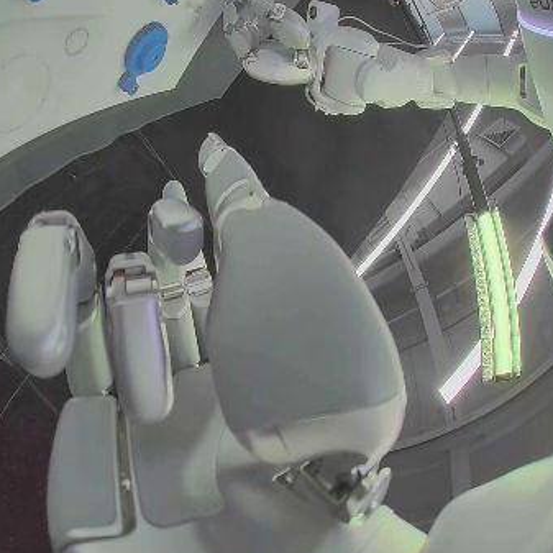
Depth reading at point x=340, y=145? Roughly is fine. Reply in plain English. It's about 112 cm away.
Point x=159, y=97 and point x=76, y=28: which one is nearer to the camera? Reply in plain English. Point x=76, y=28, I think.
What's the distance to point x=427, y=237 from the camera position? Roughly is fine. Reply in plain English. I'd say 288 cm.
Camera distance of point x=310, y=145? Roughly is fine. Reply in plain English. 108 cm from the camera.
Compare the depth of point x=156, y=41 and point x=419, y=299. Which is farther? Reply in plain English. Point x=419, y=299 lies farther out.
